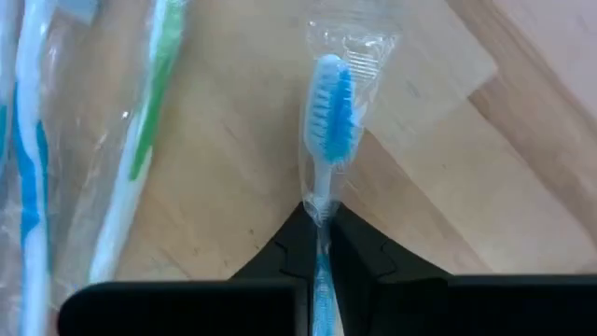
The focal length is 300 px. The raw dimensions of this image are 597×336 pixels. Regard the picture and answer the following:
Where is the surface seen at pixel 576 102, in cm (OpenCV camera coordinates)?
(8.0, -1.8, 8.6)

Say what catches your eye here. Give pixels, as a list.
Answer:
- wrapped blue toothbrush [328, 105]

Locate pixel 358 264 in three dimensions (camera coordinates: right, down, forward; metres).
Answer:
(0.014, 0.023, 0.070)

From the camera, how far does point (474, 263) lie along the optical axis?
0.321 feet

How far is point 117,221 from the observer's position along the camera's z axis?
10.2 cm

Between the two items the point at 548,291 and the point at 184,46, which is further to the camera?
the point at 184,46

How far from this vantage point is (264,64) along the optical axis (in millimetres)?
87

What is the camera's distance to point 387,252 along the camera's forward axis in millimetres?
69

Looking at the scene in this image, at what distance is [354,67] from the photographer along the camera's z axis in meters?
0.087

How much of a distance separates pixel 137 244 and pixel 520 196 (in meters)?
0.124

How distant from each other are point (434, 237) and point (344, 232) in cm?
3.5

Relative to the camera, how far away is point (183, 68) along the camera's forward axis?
0.088 m

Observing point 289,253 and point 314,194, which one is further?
point 314,194

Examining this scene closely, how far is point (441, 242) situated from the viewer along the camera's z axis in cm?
9.7

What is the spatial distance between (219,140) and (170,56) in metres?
0.028

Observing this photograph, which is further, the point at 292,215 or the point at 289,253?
the point at 292,215

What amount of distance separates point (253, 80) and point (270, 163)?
2.5 centimetres

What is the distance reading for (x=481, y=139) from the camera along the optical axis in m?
0.089
